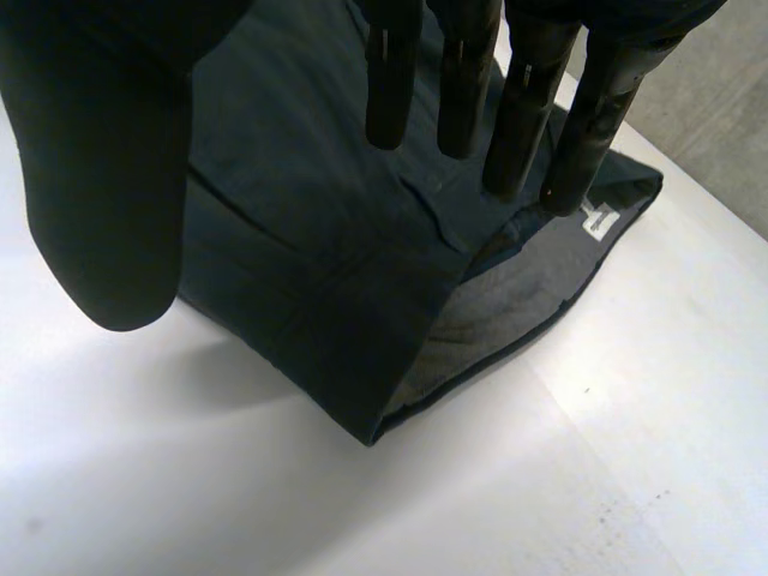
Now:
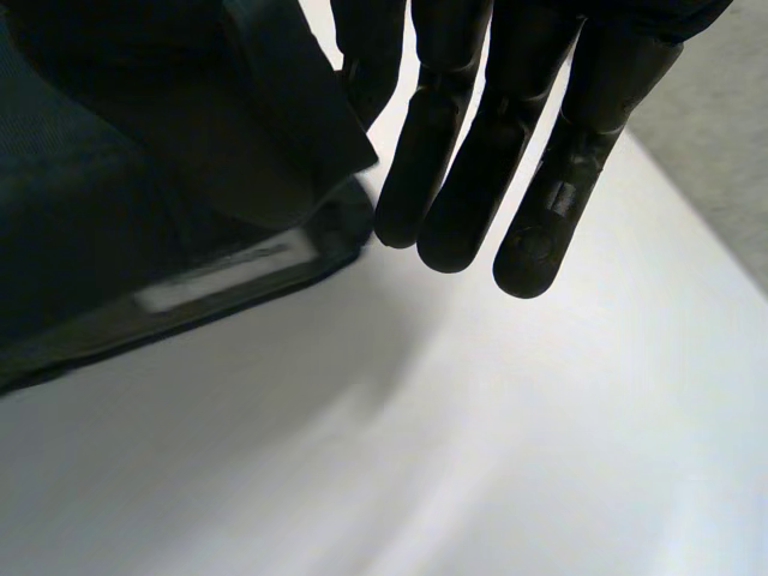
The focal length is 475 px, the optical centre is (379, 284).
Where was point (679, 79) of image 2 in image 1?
out of view
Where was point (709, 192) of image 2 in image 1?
out of view
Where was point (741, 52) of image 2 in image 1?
out of view
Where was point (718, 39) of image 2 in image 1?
out of view
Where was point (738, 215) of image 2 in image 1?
out of view
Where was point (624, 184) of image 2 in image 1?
out of view
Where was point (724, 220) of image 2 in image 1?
out of view
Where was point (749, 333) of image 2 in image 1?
out of view
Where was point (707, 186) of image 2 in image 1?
out of view
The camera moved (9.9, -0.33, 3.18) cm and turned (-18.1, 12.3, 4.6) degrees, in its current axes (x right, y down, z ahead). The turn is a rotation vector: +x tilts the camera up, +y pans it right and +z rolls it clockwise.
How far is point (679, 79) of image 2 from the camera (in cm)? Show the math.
In image 1: out of view, so can't triangulate
Estimated depth ≈ 51.6 cm
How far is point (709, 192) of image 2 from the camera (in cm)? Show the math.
In image 1: out of view, so can't triangulate
Estimated depth ≈ 53.9 cm
